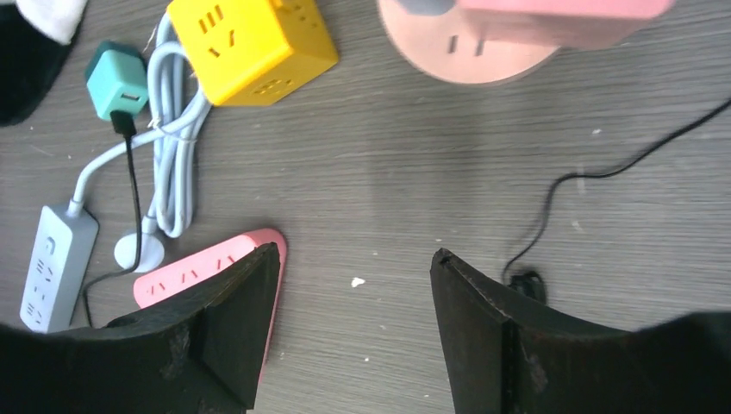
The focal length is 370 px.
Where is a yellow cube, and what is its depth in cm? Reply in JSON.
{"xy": [257, 42], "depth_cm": 18.1}
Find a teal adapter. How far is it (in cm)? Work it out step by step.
Location: (115, 75)
Edge pixels: (109, 41), (122, 110)
Size in the image = √((122 − 109)² + (110 − 41)²) = 70 px
True size ≈ 5.0 cm
Depth = focal length × true size ÷ size in the image = 370 × 5.0 ÷ 70 = 26.4 cm
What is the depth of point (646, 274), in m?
0.20
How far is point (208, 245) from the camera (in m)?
0.31
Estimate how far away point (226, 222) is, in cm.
29.8
